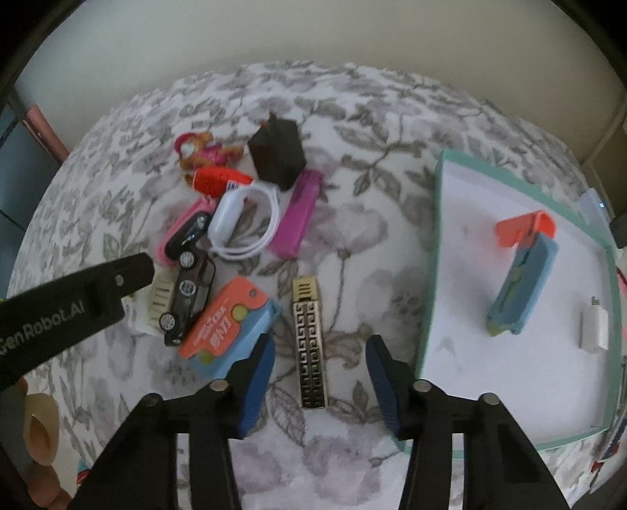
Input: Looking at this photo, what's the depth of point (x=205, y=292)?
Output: Around 0.150 m.
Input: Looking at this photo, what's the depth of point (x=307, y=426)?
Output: Around 0.134 m.
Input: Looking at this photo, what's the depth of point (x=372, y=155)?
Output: Around 0.204 m.
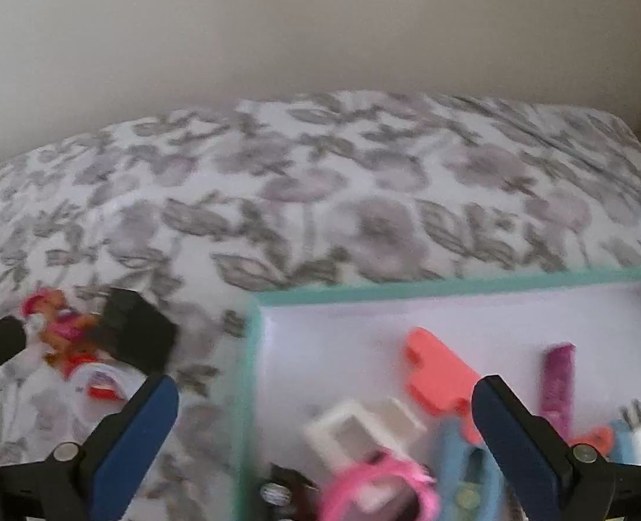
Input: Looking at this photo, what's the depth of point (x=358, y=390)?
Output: Around 0.191 m.
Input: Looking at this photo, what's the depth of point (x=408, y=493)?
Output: Around 0.149 m.
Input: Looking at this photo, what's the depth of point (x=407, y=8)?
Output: Around 0.321 m.
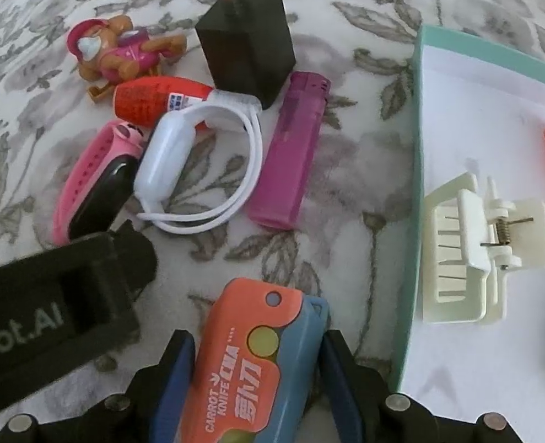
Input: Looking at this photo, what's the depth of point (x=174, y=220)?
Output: Around 0.129 m.
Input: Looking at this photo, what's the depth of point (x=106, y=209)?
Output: Around 0.126 m.
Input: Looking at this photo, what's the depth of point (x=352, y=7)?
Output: Around 0.184 m.
